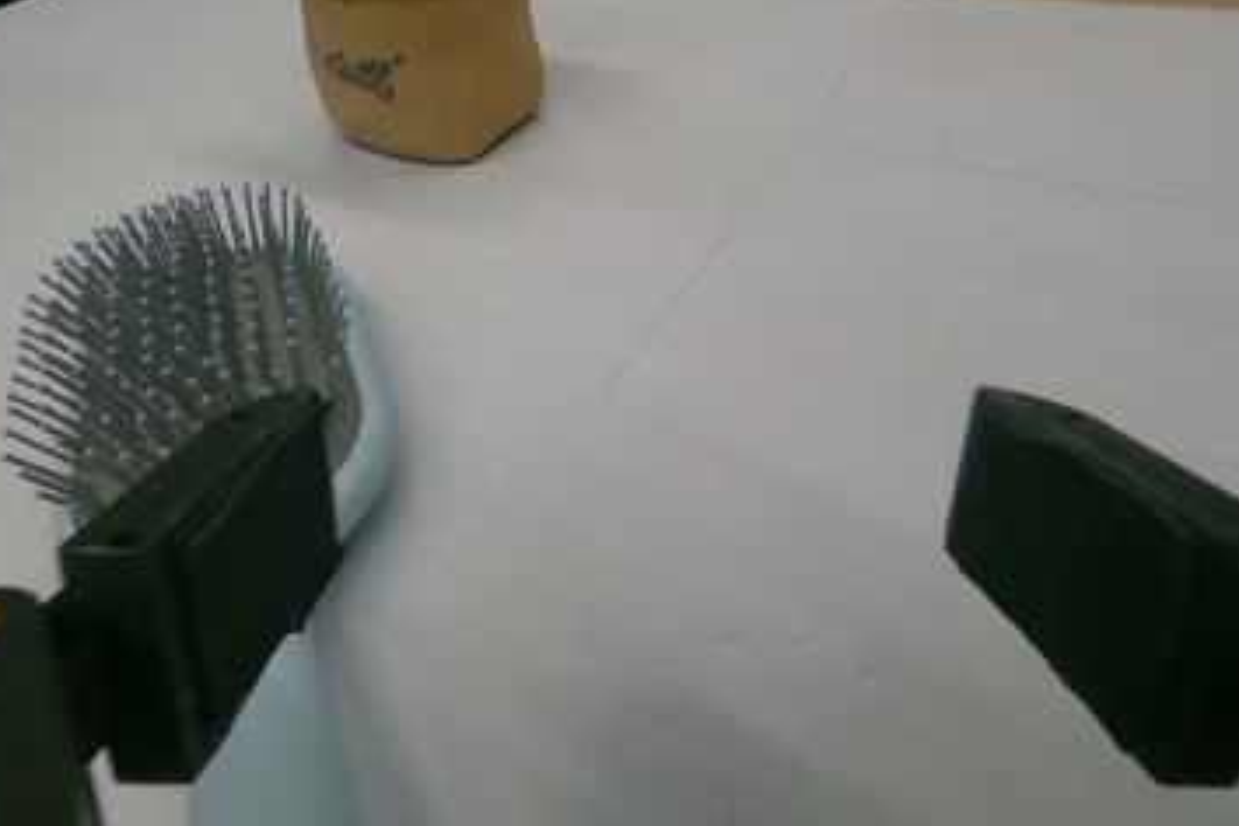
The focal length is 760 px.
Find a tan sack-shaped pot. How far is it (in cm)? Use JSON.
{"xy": [425, 50], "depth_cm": 24.4}
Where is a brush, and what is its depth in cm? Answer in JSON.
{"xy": [190, 316], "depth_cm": 17.4}
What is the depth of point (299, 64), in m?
0.36
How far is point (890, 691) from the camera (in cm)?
13.1
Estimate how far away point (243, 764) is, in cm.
12.9
